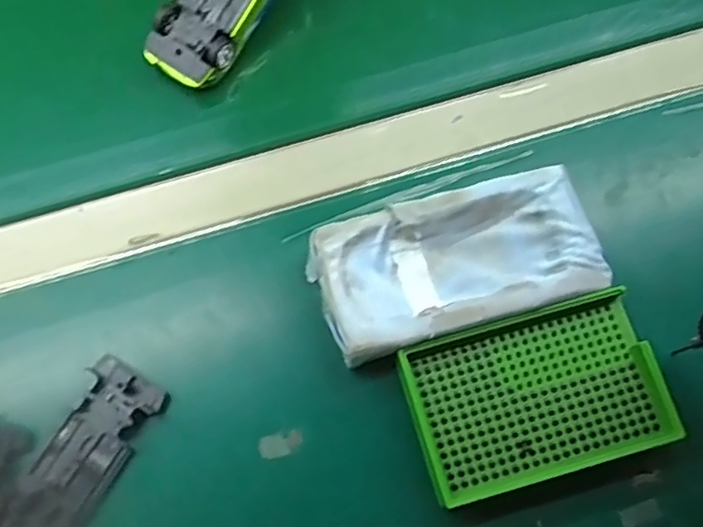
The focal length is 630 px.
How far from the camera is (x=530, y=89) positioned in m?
0.44

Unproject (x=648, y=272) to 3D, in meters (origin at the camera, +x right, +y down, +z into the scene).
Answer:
(0.185, 0.007, 0.405)

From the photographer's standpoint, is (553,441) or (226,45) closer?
(553,441)

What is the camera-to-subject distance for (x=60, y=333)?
0.38 metres

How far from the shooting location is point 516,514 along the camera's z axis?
35.4 cm

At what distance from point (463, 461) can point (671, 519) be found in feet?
0.40

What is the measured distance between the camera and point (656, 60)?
1.461ft

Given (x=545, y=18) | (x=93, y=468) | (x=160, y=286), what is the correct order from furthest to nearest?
(x=545, y=18) > (x=160, y=286) > (x=93, y=468)

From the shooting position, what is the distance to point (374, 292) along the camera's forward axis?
365 millimetres

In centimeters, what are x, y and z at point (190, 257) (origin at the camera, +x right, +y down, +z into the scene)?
(-10.0, -0.3, 39.2)

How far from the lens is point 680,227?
412 millimetres

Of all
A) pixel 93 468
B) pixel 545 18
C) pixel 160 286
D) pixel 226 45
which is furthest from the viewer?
pixel 545 18

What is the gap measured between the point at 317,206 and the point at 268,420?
0.14 metres

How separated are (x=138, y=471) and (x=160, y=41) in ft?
0.90

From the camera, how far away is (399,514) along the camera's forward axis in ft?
1.16

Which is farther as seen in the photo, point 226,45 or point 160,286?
point 226,45

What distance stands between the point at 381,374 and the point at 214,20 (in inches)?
9.91

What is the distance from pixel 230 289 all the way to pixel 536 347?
18.6 cm

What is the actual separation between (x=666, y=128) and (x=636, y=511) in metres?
0.24

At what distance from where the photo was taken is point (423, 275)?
0.38 m

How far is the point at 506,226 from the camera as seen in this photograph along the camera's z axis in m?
0.39

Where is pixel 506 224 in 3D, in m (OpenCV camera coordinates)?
(0.092, -0.022, 0.386)

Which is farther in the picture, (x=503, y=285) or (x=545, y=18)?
(x=545, y=18)
